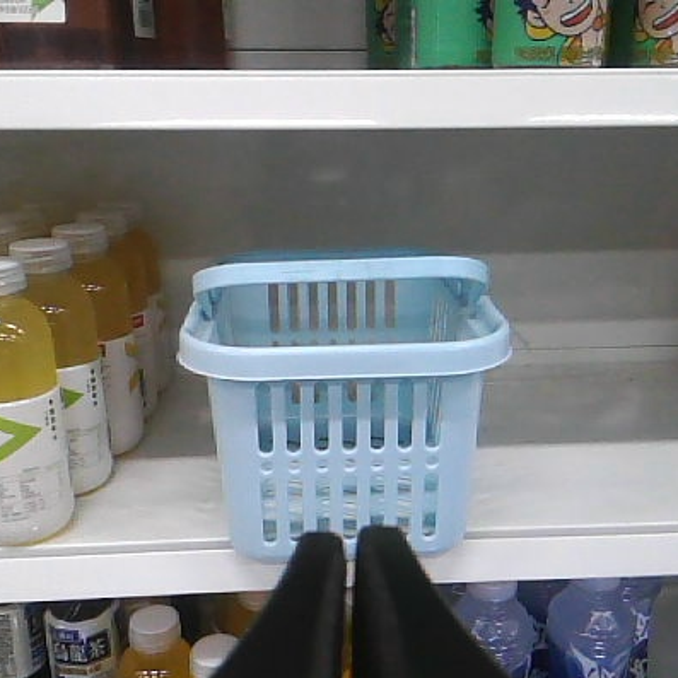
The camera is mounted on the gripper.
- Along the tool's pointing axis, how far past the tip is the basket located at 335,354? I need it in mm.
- Roughly 335 mm.
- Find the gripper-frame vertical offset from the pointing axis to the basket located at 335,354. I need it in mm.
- 87 mm down.
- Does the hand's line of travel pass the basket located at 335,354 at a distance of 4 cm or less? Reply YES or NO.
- NO
